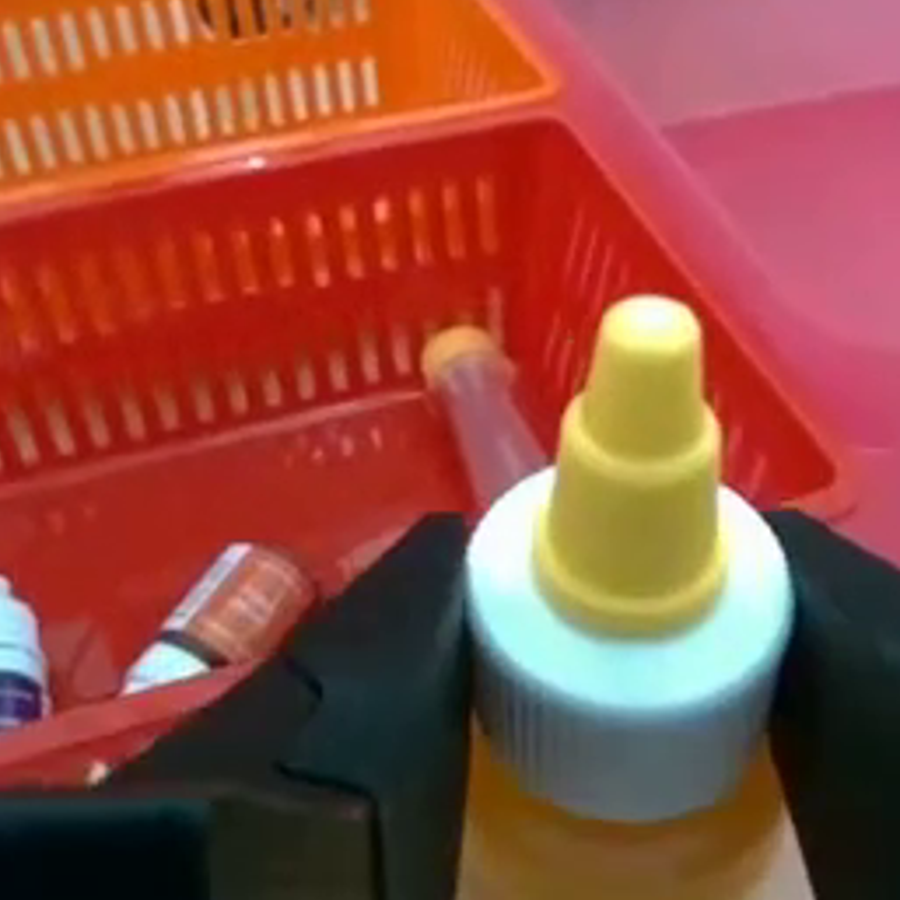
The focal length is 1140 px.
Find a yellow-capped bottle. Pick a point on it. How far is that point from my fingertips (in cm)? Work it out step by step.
Where the fingertips would meet: at (610, 558), depth ≈ 10.9 cm
Yellow-capped bottle: at (625, 562), depth ≈ 8.3 cm
Ahead = object depth − fingertip depth = 8.3 − 10.9 = -2.6 cm
Right of the fingertips ≈ -0.1 cm
Down from the fingertips ≈ -0.4 cm
Total distance = √(ahead² + right² + down²) = √((-2.6)² + (-0.1)² + (-0.4)²) = 2.6 cm
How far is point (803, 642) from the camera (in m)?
0.088
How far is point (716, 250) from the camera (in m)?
0.179
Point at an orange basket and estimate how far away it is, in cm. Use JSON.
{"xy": [19, 82], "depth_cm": 29.4}
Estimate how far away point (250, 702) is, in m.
0.068
